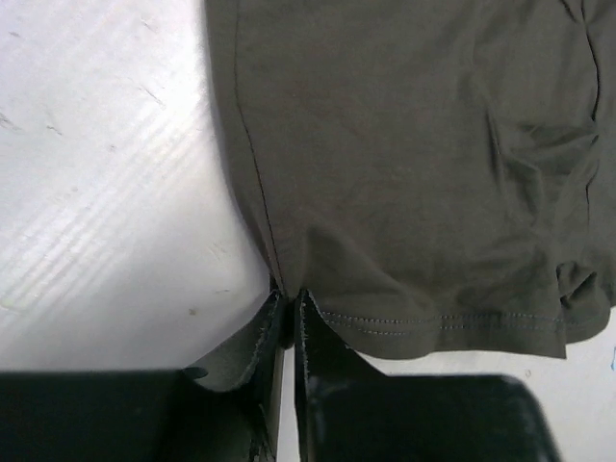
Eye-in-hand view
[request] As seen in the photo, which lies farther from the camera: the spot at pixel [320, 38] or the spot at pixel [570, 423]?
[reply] spot at pixel [570, 423]
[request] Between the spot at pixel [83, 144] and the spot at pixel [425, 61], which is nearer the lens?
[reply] spot at pixel [83, 144]
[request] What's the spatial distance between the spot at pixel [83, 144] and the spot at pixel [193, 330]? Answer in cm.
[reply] 7.5
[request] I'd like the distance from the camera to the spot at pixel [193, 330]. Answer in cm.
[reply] 14.0
